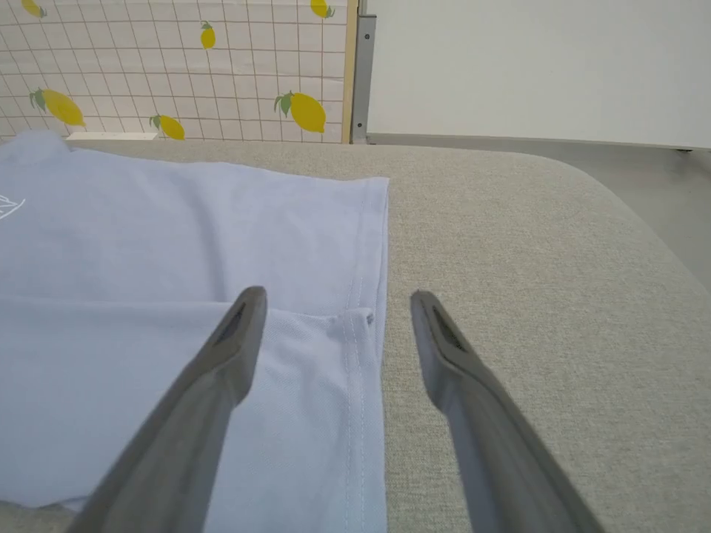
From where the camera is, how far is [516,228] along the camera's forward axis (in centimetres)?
31.6

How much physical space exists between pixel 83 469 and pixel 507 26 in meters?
1.133

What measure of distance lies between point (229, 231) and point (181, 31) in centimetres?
69.4

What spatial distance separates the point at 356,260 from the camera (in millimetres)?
257

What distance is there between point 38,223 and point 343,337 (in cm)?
25.5

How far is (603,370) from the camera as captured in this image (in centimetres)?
22.6

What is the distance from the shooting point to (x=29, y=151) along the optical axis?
1.091ft

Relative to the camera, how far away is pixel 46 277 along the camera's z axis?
0.223 m

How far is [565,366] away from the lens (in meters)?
0.223

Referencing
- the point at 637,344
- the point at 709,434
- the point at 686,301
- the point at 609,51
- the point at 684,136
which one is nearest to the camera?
the point at 709,434

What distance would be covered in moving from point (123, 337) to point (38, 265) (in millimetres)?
98

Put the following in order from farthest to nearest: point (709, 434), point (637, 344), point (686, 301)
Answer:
point (686, 301), point (637, 344), point (709, 434)

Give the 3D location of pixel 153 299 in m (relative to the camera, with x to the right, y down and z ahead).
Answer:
(-0.127, 0.021, 0.220)

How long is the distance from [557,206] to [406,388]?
0.252 metres

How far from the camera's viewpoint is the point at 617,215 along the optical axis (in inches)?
14.36

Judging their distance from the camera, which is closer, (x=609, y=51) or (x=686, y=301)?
(x=686, y=301)

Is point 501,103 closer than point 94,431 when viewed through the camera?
No

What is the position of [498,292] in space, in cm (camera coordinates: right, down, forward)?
(9.7, 1.8, 25.7)

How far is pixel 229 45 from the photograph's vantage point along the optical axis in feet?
2.435

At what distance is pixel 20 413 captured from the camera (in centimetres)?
16.6

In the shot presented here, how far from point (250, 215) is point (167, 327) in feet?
0.374

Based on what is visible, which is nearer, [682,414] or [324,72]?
[682,414]

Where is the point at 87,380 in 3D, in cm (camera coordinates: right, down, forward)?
(-14.3, 6.1, 18.1)
